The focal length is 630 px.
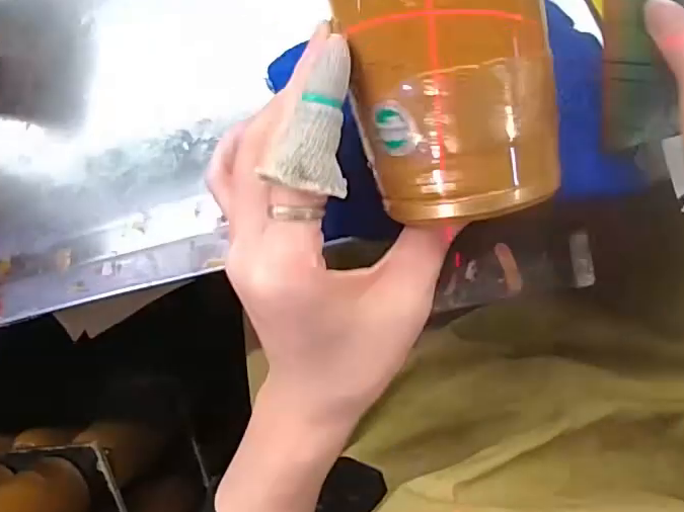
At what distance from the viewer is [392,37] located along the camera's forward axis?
0.212 meters

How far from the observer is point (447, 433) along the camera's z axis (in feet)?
1.245

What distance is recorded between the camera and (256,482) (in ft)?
0.937

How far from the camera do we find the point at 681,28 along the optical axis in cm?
21.9

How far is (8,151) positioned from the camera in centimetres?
39.3

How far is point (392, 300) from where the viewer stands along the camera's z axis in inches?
9.64

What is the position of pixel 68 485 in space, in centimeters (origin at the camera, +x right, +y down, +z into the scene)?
(-29.9, 24.0, 59.1)

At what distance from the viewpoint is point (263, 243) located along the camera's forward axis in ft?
0.734

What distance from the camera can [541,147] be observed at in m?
0.235

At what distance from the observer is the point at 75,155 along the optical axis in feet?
1.249
